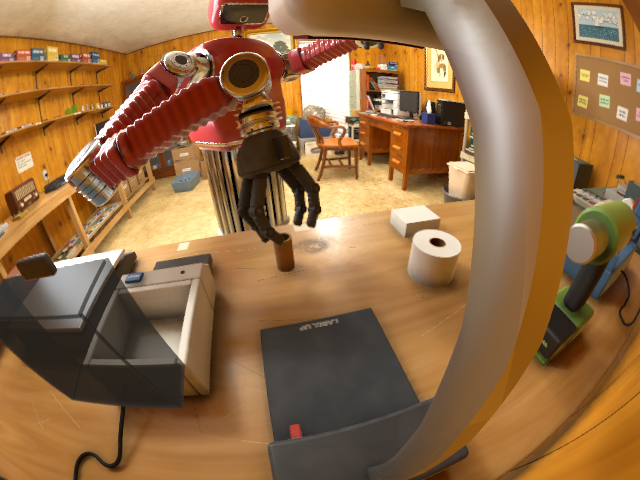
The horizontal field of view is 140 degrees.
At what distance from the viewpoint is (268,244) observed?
530 mm

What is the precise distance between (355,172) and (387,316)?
2.956m

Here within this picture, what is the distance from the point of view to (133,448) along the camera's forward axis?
17.6 cm

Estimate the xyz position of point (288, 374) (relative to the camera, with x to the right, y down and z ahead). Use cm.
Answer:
(-3.7, 15.6, 27.5)

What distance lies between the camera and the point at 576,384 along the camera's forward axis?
19.4 cm

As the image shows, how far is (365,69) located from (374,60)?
0.983 m

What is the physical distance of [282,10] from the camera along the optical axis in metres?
0.049

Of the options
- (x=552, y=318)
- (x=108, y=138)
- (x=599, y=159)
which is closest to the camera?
(x=552, y=318)

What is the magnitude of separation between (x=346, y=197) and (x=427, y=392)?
2.550 metres

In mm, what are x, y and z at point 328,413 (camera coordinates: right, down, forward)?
(9, 181, 232)

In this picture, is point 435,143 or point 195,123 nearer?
point 195,123

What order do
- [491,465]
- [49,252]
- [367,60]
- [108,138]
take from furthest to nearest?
[367,60] > [49,252] > [108,138] > [491,465]

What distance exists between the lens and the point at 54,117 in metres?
1.413

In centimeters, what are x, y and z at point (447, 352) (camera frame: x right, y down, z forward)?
(16.7, 14.7, 29.2)

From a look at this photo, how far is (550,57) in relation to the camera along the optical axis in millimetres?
1261

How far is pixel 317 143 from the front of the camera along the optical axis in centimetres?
306.8

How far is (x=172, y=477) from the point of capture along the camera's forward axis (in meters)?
0.159

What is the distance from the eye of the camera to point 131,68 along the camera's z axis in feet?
10.006

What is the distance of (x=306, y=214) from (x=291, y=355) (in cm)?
215.3

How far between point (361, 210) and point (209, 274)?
2163 mm

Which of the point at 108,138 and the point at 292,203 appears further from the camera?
the point at 292,203

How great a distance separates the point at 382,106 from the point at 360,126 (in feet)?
1.563

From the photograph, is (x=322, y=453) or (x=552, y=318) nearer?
(x=322, y=453)
